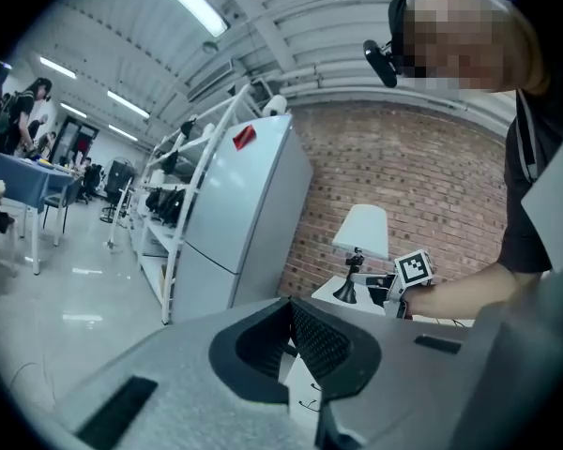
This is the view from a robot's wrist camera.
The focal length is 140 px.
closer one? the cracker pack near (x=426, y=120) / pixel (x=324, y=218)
The camera can't see the cracker pack from here.
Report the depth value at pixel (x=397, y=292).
approximately 0.227m
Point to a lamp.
(x=362, y=233)
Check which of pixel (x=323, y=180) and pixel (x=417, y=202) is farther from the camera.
pixel (x=323, y=180)
